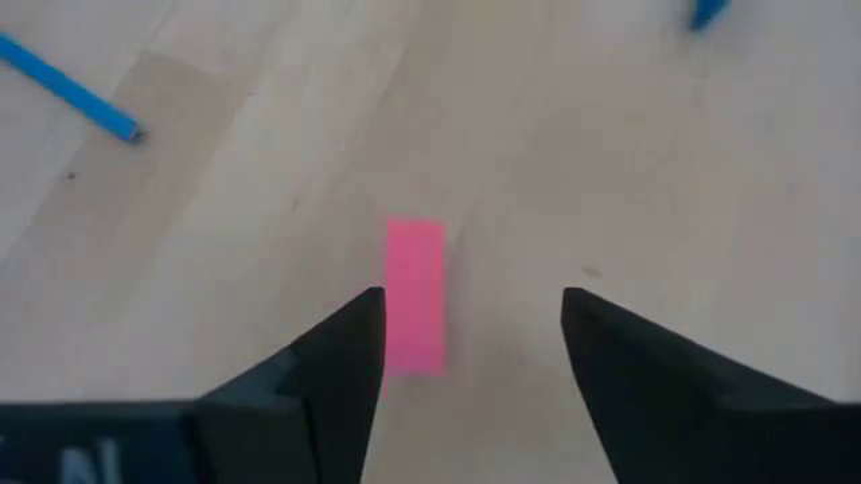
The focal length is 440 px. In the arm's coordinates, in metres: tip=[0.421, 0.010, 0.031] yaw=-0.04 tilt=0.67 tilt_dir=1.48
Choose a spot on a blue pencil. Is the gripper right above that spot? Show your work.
Blue pencil: pixel (94, 106)
Spot straight below the gripper: (456, 329)
Offset right in the picture ≈ -0.131 m
Offset up in the picture ≈ 0.078 m
Picture right, in the arm's axes = (cos(yaw), sin(yaw)) = (cos(-0.04), sin(-0.04)) = (0.999, -0.040)
Picture up, in the arm's axes = (-sin(yaw), cos(yaw)) = (0.040, 0.999)
Move = offset right × picture right + offset up × picture up = -0.131 × (0.999, -0.040) + 0.078 × (0.040, 0.999) = (-0.128, 0.083) m
New position = tip + move = (0.421, 0.010) + (-0.128, 0.083) = (0.293, 0.093) m
Length of the move = √((-0.128)² + 0.083²) = 0.153 m
Lined up (within 0.02 m)? 0.153 ≥ 0.02, so no
